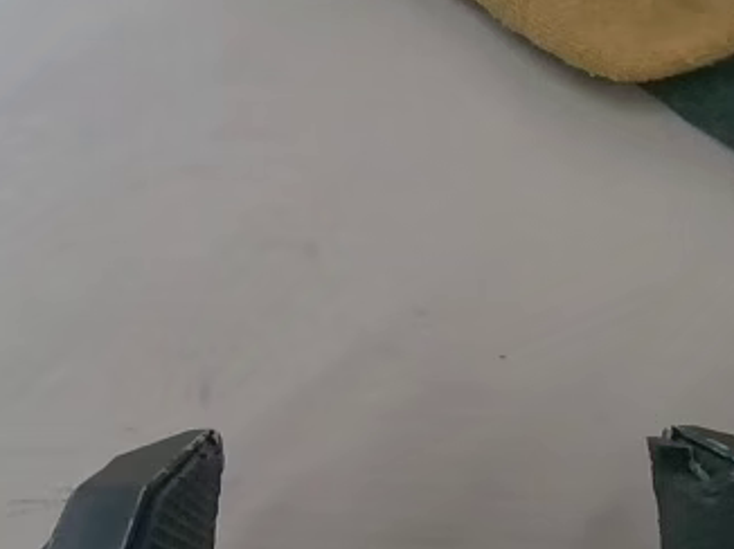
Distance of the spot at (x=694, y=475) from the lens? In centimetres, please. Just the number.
8.9
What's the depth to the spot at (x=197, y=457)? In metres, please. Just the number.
0.087
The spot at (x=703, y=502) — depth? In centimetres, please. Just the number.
8.6
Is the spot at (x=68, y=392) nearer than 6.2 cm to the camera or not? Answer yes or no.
no
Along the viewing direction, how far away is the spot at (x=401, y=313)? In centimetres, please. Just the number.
16.6
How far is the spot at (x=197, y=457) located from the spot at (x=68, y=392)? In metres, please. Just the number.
0.076
